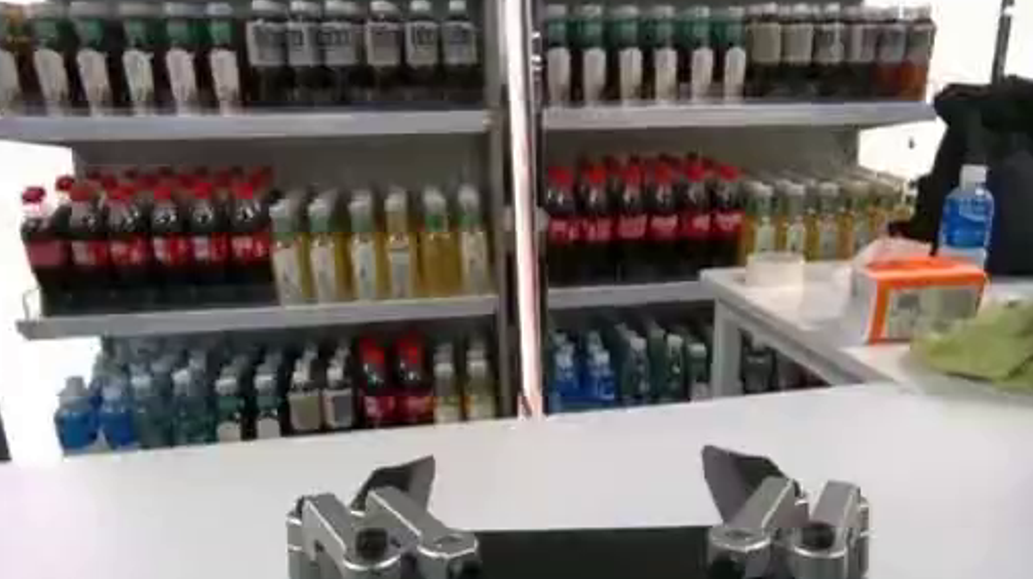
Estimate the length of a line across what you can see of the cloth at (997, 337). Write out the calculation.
True span ≈ 9.5 cm
Opposite edges: (990, 304), (1010, 388)
Apparent span = √((1010 − 990)² + (388 − 304)²) = 86 px
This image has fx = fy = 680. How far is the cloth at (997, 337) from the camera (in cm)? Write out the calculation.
Depth = focal length × true span ÷ apparent span = 680 × 9.5 ÷ 86 = 75.1 cm
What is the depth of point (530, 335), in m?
1.309
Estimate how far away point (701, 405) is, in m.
0.668
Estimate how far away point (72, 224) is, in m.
1.236
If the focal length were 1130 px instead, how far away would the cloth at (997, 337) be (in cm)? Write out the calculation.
Depth = focal length × true span ÷ apparent span = 1130 × 9.5 ÷ 86 = 124.8 cm
